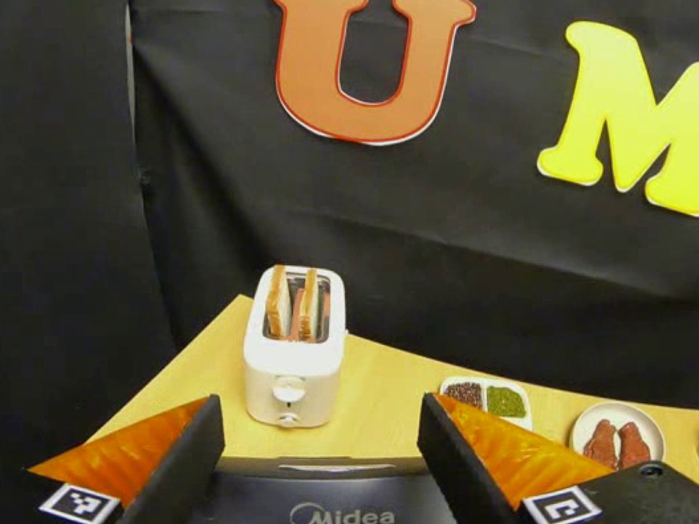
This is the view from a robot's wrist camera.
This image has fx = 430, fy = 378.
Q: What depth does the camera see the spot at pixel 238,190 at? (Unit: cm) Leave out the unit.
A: 71.2
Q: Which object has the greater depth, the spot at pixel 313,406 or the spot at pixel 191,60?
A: spot at pixel 191,60
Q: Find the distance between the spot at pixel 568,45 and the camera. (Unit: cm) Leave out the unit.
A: 47.8
